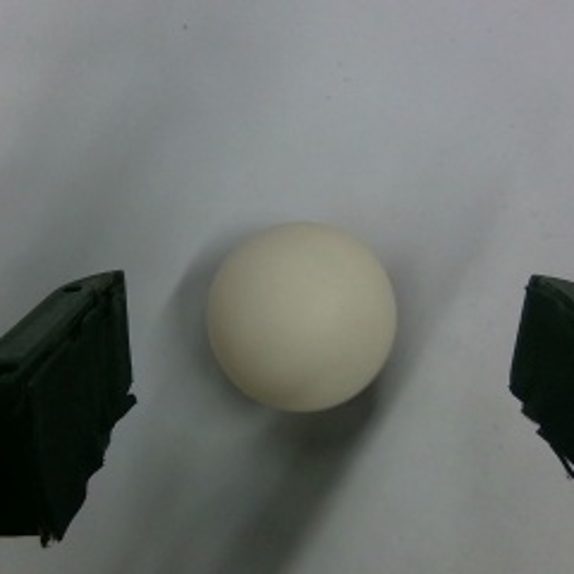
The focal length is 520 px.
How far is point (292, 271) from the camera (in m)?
0.095
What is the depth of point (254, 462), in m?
0.128
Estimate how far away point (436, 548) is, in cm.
12.9
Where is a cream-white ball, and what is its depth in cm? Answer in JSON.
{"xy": [302, 319], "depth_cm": 9.2}
